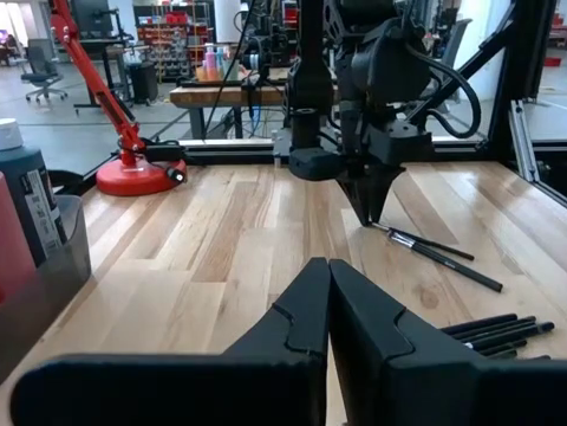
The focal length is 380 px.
How far away does the spot at pixel <554, 240> sit from the point where this was shot?

Approximately 45.1 centimetres.

How far away does the spot at pixel <174, 206> sit from the point where this was shot?

Approximately 57.6 centimetres.

How far away does the spot at pixel <502, 97> sit from the point where this was shot?

Approximately 68.1 centimetres.

How far away does the spot at pixel <110, 37> sit from the point where this was shot?

Approximately 486.1 centimetres.

How far away does the spot at pixel <59, 19> sit from the point where this was shot?

Approximately 63.4 centimetres.

How far away does the spot at pixel <164, 56> sit from the point where this was shot?

Approximately 508.5 centimetres.

What's the depth to the spot at pixel <427, 226>?

Approximately 49.2 centimetres.

Taking depth into account, what's the distance between the spot at pixel <174, 206> and the spot at pixel <427, 226>?

Approximately 36.0 centimetres.

